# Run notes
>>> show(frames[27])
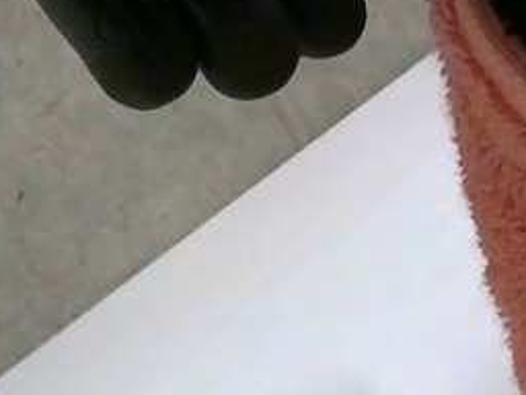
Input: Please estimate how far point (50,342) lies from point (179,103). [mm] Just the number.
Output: 198
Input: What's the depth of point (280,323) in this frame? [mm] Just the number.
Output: 454
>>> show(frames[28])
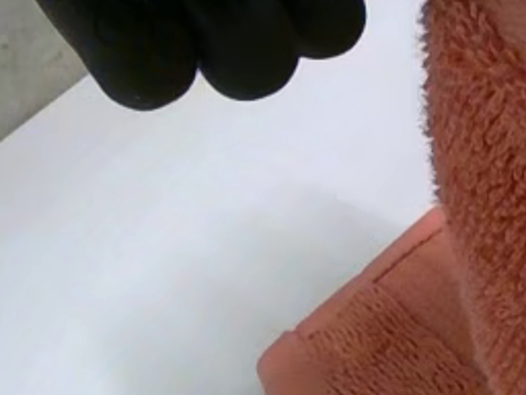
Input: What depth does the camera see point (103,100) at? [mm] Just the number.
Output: 523
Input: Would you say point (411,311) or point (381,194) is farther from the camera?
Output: point (381,194)
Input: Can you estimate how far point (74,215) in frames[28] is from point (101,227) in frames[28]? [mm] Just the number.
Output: 30
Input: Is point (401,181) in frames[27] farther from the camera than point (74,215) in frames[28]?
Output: yes
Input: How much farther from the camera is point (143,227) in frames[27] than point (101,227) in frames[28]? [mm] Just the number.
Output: 251
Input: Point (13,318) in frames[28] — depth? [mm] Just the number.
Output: 367
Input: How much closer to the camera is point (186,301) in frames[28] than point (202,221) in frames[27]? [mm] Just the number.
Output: 343
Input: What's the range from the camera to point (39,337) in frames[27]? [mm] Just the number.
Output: 630
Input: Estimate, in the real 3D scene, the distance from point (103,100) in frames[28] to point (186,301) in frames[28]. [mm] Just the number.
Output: 244
